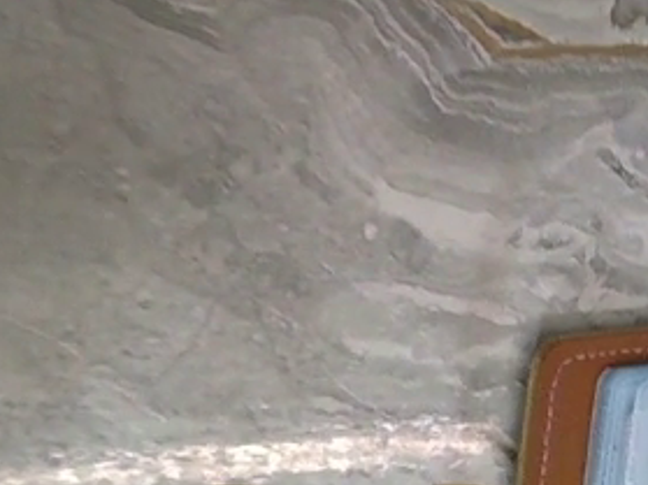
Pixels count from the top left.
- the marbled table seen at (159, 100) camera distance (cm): 13.2
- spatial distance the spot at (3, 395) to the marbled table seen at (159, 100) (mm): 49
